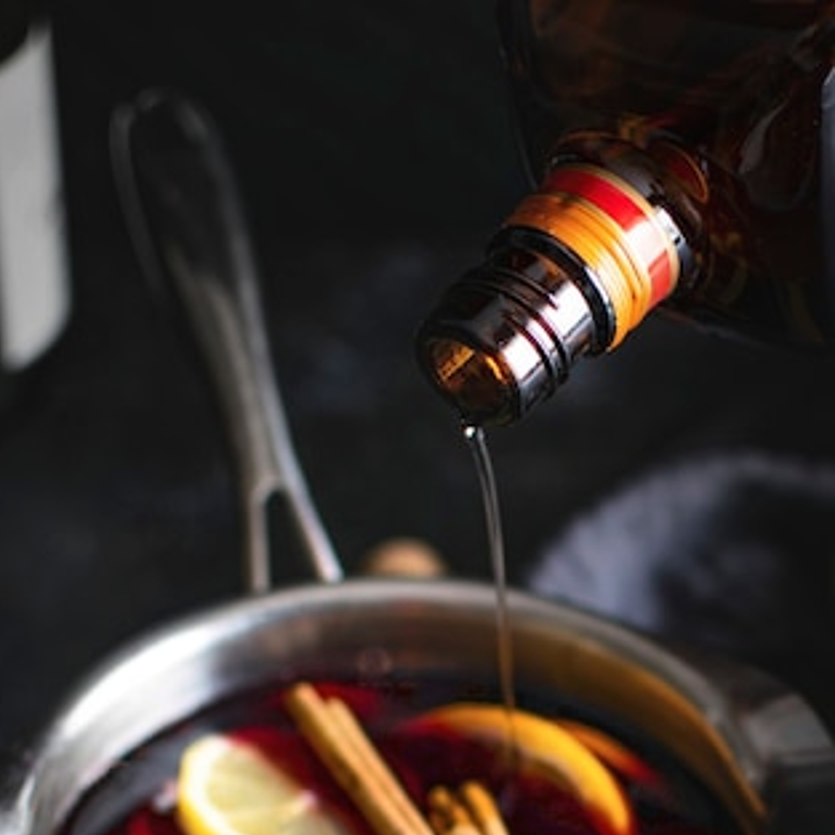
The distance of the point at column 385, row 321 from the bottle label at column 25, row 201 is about 16.9 centimeters.
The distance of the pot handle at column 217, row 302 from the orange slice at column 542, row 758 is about 16.5 centimeters.
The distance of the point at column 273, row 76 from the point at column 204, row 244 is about 23.9 centimeters.
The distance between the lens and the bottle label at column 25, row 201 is 101.3 centimeters.
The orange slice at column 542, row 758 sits 85.9 centimeters from the camera.
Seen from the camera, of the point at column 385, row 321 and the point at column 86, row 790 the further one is the point at column 385, row 321.
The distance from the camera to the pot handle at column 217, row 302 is 93.1 centimeters.
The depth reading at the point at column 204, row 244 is 93.4 centimeters.
